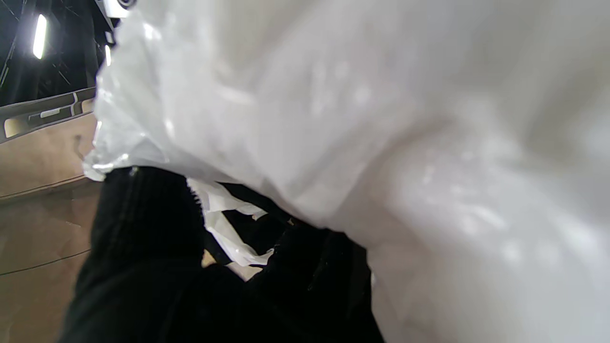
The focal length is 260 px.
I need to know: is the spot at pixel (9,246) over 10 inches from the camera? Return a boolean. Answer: True
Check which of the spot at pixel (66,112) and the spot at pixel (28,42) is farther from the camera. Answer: Of the spot at pixel (66,112) and the spot at pixel (28,42), the one sitting further away is the spot at pixel (28,42).
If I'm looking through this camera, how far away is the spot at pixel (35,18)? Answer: Looking through the camera, the spot at pixel (35,18) is about 123 inches away.
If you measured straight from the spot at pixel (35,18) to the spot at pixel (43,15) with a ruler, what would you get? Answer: From the spot at pixel (35,18) to the spot at pixel (43,15) it is 6 inches.
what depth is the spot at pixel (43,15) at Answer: The camera sees the spot at pixel (43,15) at a depth of 128 inches.
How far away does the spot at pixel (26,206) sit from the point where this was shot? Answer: Along the camera's viewing axis, the spot at pixel (26,206) is 26 inches out.
